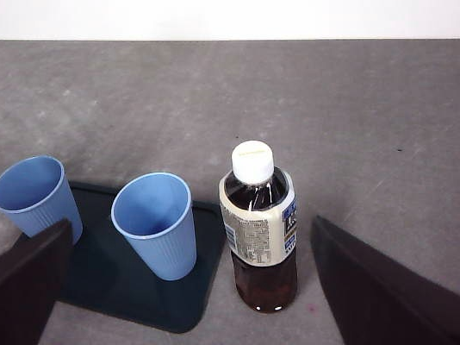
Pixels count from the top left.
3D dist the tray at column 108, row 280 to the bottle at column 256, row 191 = 253 mm
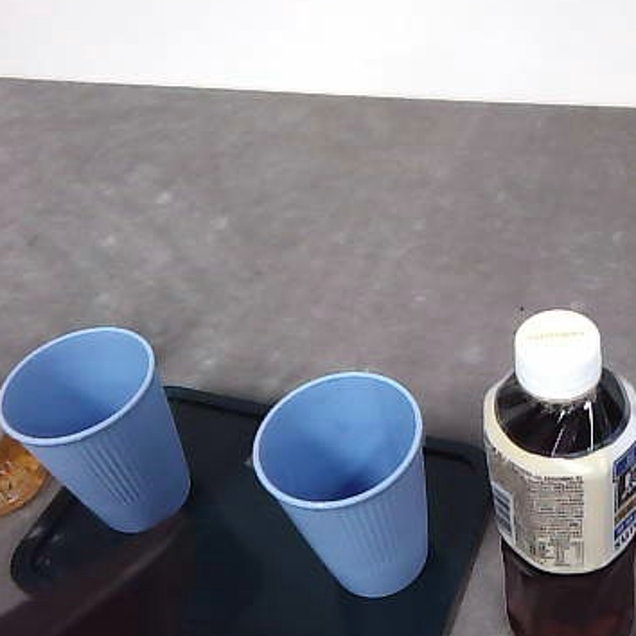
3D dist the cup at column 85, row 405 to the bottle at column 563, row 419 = 316 mm
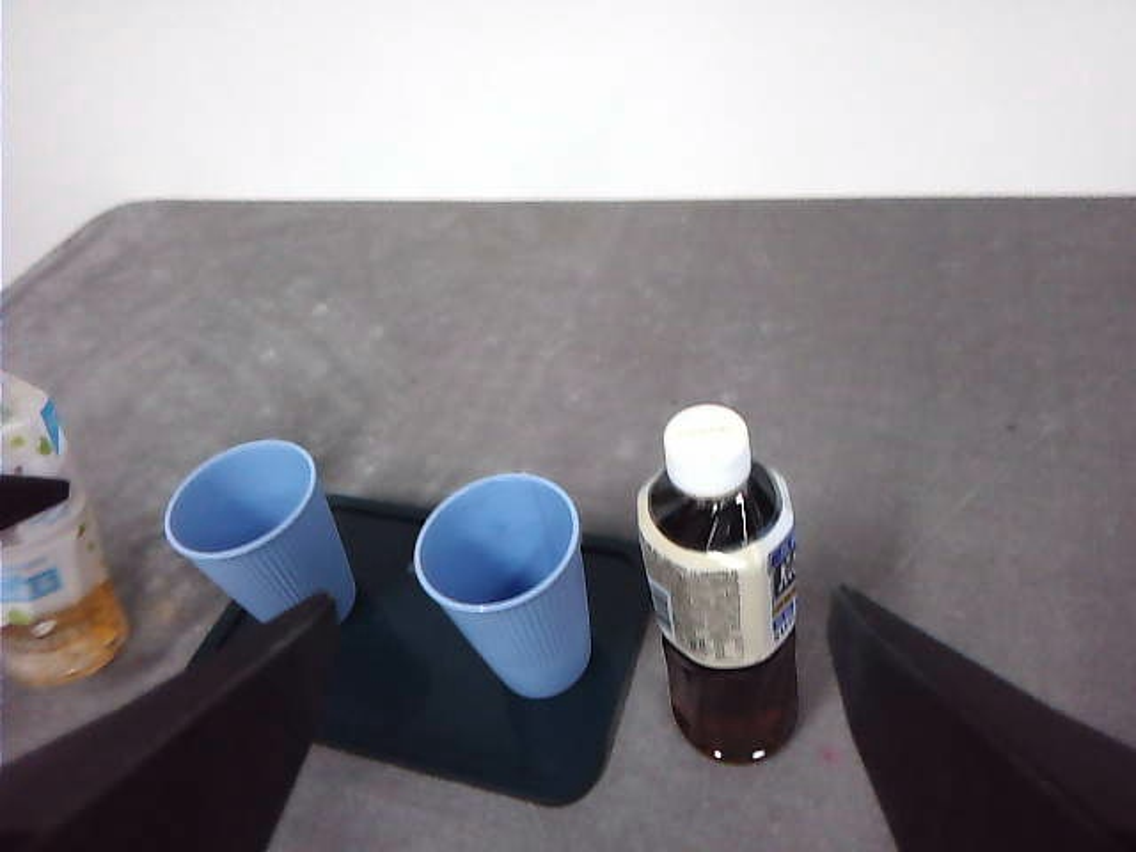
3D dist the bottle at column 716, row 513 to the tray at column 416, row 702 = 249 mm
